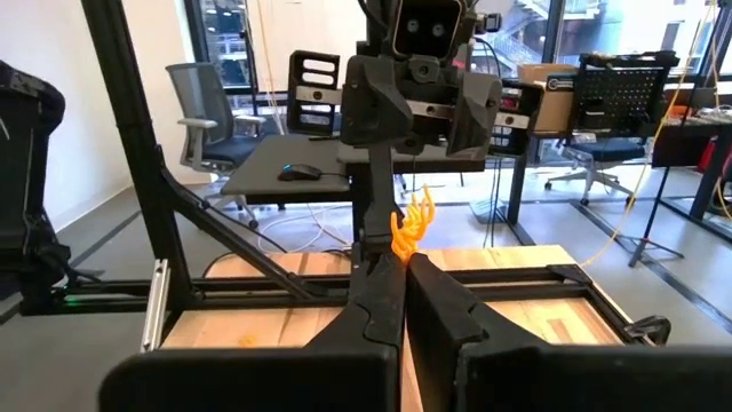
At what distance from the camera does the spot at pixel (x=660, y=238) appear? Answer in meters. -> 2.550 meters
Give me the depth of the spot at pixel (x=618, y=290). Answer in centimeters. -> 205.0 centimeters
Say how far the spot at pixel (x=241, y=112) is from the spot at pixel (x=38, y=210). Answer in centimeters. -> 290.3 centimeters
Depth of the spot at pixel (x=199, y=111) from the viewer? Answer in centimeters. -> 259.9 centimeters
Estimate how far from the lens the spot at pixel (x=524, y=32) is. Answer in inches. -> 127.4 inches
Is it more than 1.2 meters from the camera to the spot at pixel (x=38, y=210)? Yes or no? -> no
